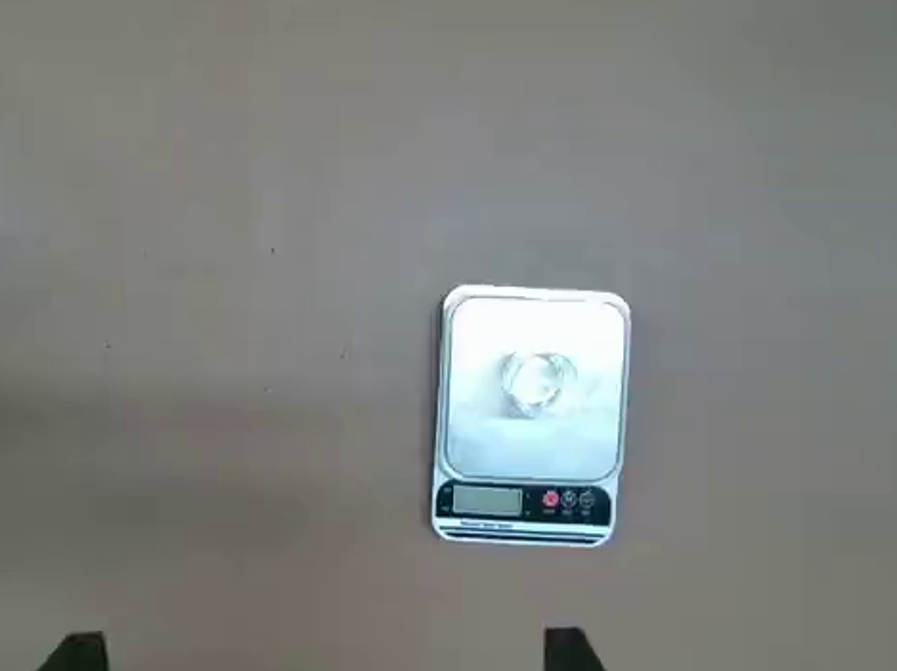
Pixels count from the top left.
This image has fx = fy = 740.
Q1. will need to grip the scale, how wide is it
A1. Around 14.7 centimeters, I'd say.

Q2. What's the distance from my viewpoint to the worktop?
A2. Approximately 61.0 centimeters.

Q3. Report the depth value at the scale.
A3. It's about 57.4 centimeters away.

